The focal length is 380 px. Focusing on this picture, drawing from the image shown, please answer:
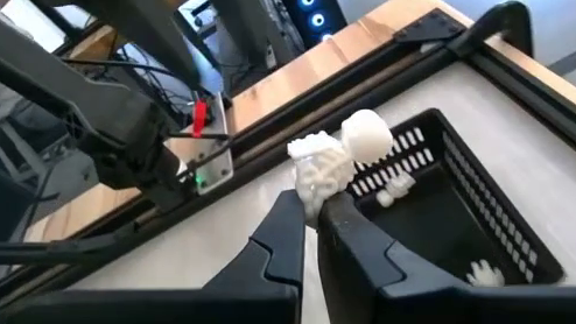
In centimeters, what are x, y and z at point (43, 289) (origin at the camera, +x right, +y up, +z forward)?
(-32.8, -17.1, 50.7)

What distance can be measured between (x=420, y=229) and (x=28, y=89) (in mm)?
372

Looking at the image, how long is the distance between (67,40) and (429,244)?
150.9cm

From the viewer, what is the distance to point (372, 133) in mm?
95

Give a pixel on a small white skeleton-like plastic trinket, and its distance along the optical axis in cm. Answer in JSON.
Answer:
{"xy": [335, 157], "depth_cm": 9.5}

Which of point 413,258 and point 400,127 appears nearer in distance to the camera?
point 413,258

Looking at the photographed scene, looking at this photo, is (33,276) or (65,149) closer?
(33,276)

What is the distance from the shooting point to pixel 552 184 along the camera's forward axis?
0.915ft

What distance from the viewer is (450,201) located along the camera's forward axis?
0.304 metres

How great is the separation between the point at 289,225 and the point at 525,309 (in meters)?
0.052

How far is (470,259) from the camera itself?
27.1 centimetres

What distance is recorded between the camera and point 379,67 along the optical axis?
444 millimetres

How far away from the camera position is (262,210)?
0.411 metres

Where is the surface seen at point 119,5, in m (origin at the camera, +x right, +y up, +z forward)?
(-0.062, 0.057, 0.136)

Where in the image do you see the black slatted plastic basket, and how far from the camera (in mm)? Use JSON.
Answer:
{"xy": [472, 216], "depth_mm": 289}

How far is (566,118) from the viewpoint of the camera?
0.958 ft

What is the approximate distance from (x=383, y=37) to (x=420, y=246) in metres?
0.300

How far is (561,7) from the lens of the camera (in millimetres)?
1474

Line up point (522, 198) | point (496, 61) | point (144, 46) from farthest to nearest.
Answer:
point (496, 61) → point (522, 198) → point (144, 46)
